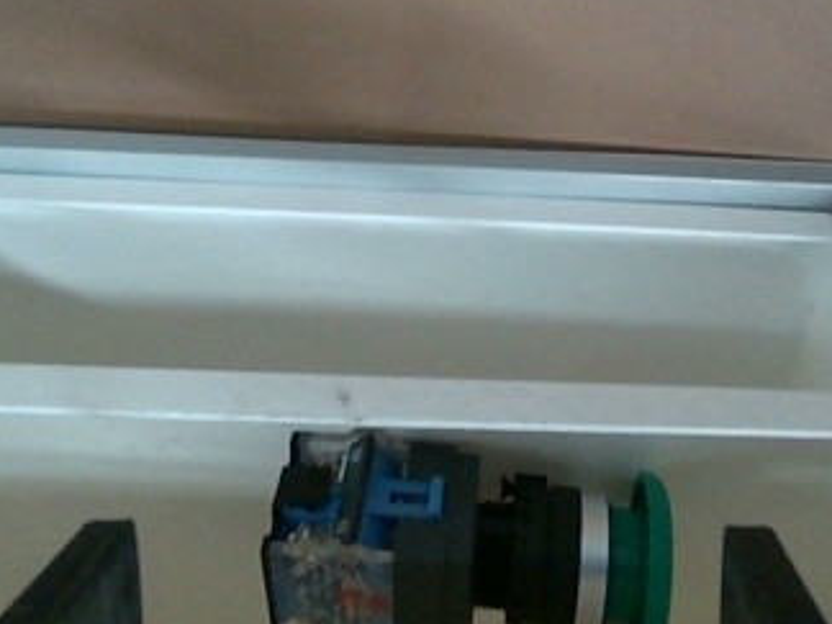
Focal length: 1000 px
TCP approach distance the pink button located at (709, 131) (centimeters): not in this picture
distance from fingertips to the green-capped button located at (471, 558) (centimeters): 2.3
